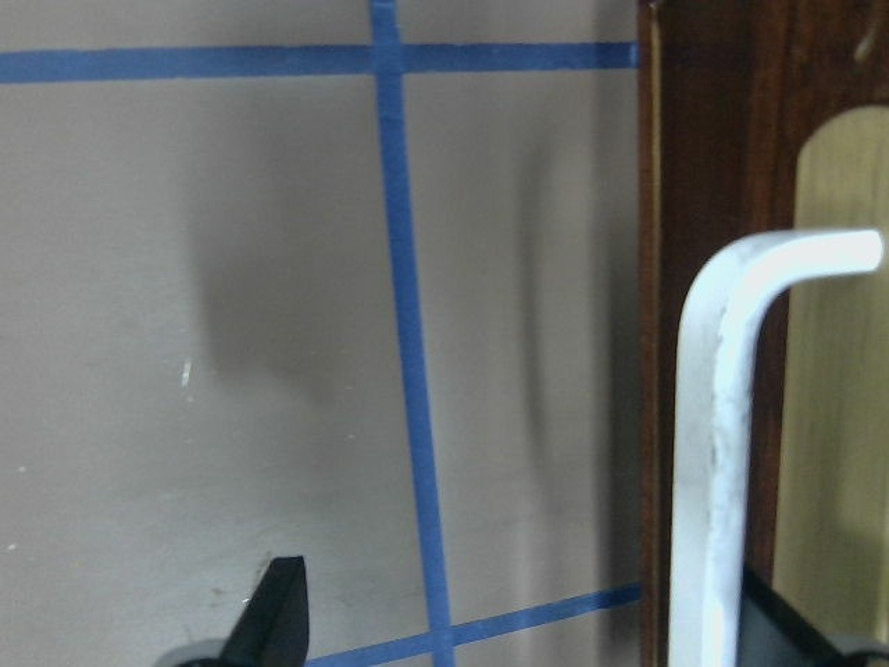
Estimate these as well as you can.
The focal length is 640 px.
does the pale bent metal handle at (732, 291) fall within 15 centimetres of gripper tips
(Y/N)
Y
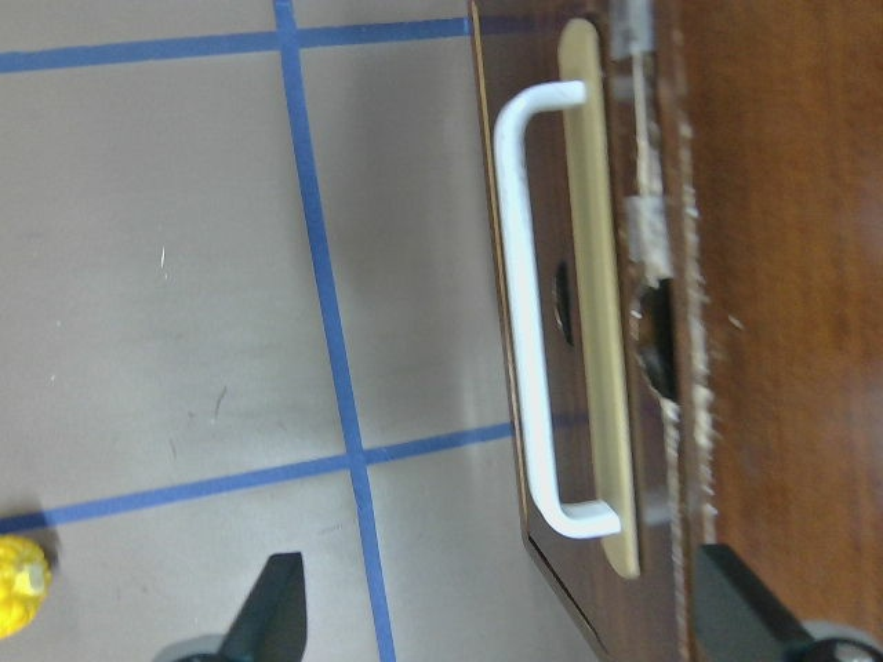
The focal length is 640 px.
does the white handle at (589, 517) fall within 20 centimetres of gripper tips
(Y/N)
Y
